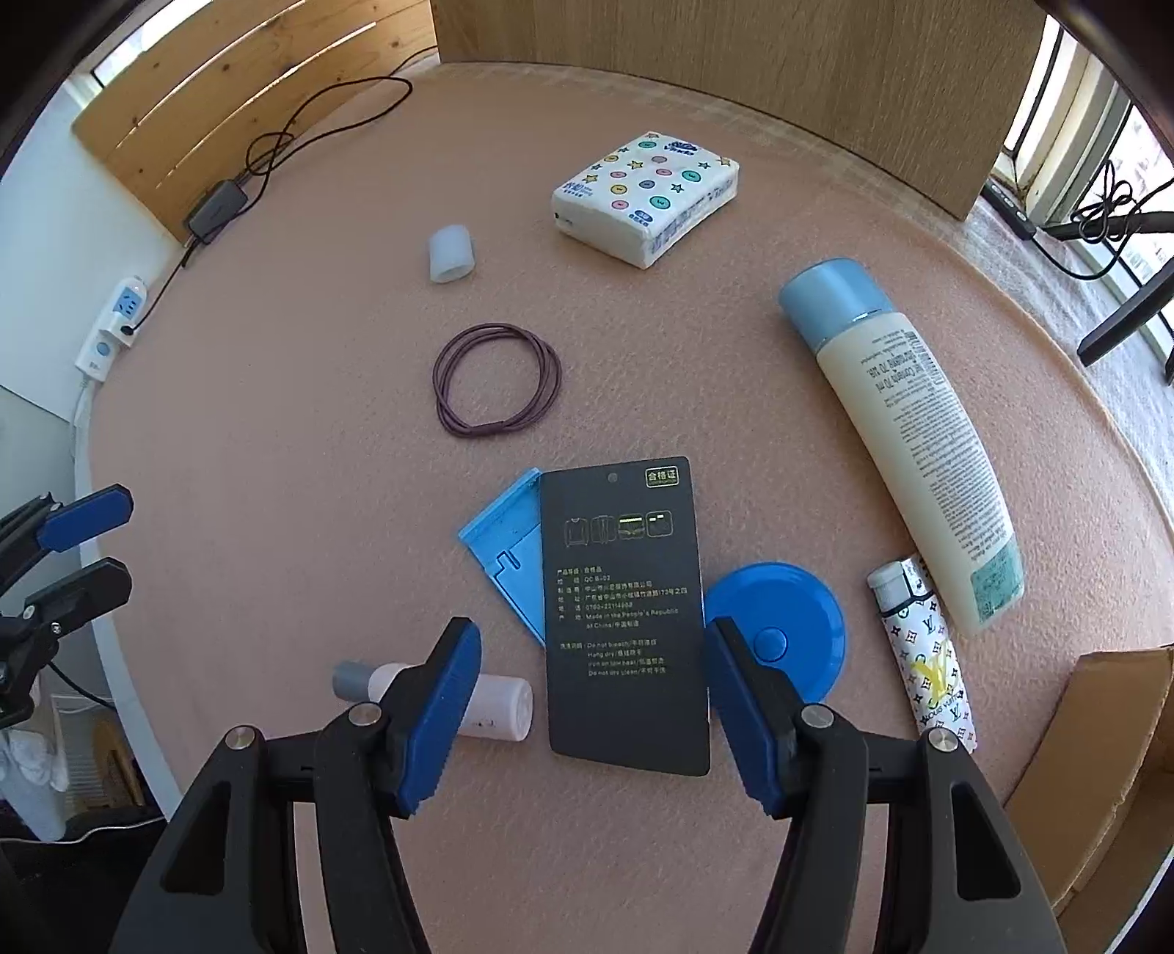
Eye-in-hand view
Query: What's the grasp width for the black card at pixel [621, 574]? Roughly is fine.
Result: Just about 5 cm.
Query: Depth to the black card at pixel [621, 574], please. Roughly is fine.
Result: Around 14 cm.
